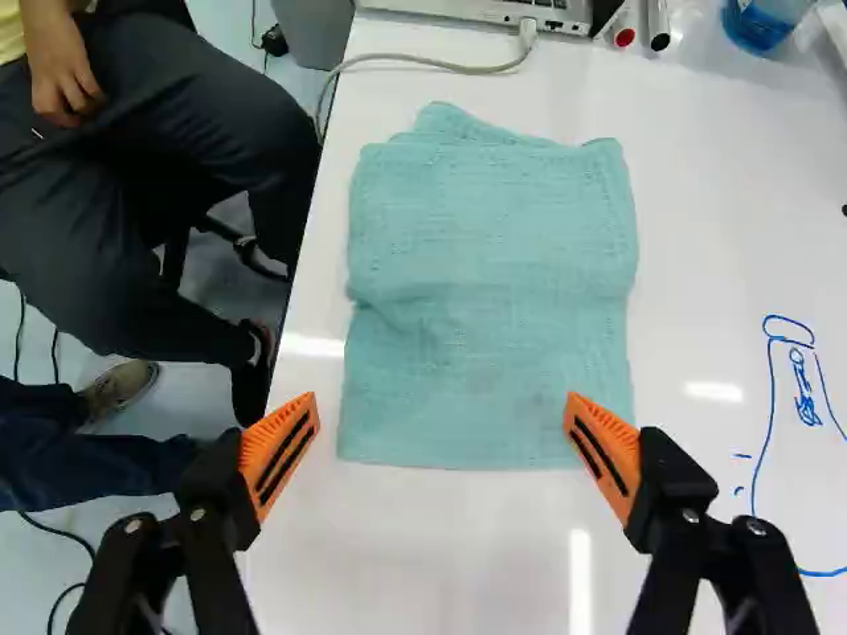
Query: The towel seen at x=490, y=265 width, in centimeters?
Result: 17.9 cm.
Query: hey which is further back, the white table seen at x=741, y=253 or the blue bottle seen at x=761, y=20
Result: The blue bottle.
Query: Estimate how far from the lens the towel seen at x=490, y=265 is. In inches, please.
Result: 7.7 in.
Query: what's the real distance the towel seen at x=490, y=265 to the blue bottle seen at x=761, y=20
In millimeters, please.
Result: 401 mm.
